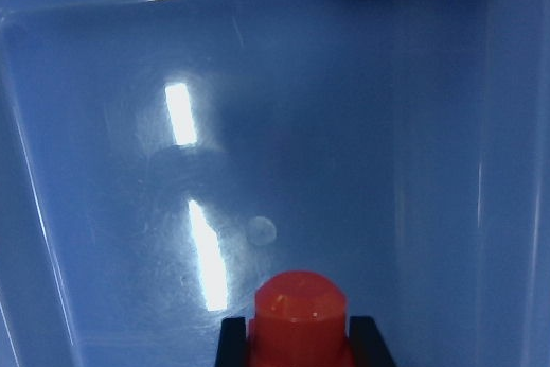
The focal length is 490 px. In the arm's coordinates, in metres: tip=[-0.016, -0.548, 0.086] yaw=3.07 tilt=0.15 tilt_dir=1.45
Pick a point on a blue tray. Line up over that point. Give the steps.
Blue tray: pixel (177, 110)
Going straight down, the gripper lands at: (286, 239)
Gap right in the image: about -0.050 m
Gap up in the image: about 0.066 m
Image right, in the arm's axes = (cos(yaw), sin(yaw)) = (cos(3.07), sin(3.07)) = (-0.997, 0.072)
Image up, in the arm's axes = (-sin(yaw), cos(yaw)) = (-0.072, -0.997)
Move = gap right * image right + gap up * image up = -0.050 * (-0.997, 0.072) + 0.066 * (-0.072, -0.997) = (0.045, -0.069) m
Goal = tip + move = (-0.016, -0.548) + (0.045, -0.069) = (0.029, -0.617) m
Distance to move = sqrt(0.045^2 + (-0.069)^2) = 0.082 m
Lined up before the move (within 0.02 m)? 0.082 >= 0.02, so no
